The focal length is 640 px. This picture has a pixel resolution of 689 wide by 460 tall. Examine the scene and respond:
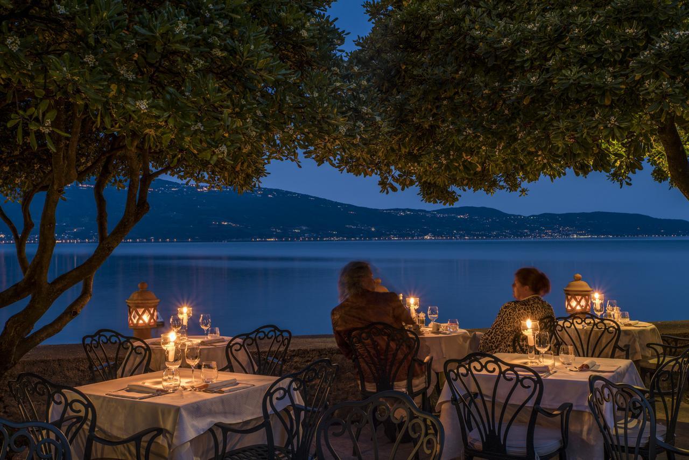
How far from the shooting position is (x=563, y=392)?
4113mm

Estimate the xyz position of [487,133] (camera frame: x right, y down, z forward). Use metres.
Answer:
(0.98, -0.66, 4.41)

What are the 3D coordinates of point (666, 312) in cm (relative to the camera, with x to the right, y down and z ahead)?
(1404, 358, 2797)

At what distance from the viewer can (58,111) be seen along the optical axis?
421 cm

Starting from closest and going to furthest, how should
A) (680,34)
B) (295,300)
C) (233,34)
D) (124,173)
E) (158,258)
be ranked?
(233,34) < (680,34) < (124,173) < (295,300) < (158,258)

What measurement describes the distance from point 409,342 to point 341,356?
1.69m

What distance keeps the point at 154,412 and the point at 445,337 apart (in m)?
3.55

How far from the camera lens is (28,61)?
2.60 metres

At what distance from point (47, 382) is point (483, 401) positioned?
250cm

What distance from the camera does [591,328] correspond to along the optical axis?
21.5ft

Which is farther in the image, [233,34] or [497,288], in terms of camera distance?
[497,288]

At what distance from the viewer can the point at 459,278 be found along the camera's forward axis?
139 ft

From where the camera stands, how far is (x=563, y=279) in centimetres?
4116

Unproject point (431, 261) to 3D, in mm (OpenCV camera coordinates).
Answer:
(8687, 3127, 63625)

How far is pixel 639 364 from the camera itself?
731 cm

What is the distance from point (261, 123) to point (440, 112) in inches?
75.6

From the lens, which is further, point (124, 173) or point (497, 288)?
point (497, 288)

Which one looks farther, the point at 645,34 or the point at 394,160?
the point at 394,160

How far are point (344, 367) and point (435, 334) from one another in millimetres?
1016

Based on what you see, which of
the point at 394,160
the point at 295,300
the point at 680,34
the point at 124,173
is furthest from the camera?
the point at 295,300

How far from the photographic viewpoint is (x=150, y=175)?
5277mm

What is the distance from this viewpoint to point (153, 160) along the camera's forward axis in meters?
6.28

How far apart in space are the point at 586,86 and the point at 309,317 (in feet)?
77.4
